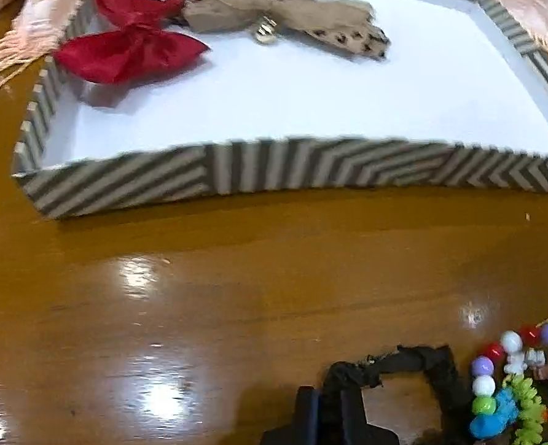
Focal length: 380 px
As seen in the photo, which lies farther from the camera: the surface at (46, 428) or the surface at (299, 107)?
Options: the surface at (299, 107) | the surface at (46, 428)
Answer: the surface at (299, 107)
Find the distance between the surface at (402, 91) and the camera.
Options: 414mm | 216mm
Answer: 216mm
Can you estimate how far the surface at (52, 93) is from the surface at (450, 276)?
Options: 107mm | 212mm
Answer: 212mm
i need the depth for the surface at (52, 93)
Options: 329mm | 159mm
Answer: 159mm
Using depth, how far is the surface at (228, 320) from the surface at (241, 297)?
Options: 10mm | 22mm
Answer: 10mm
I'd like the distance from the camera to the surface at (228, 320).
Options: 140mm | 82mm
Answer: 140mm
